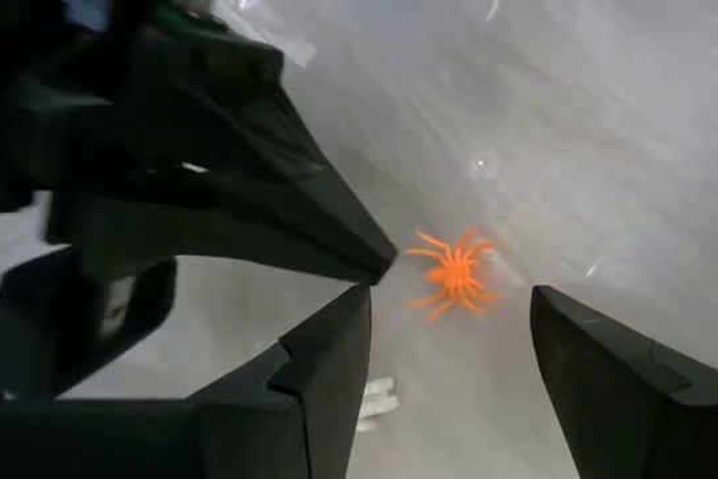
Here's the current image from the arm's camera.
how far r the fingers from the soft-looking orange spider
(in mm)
Close to 35 millimetres.

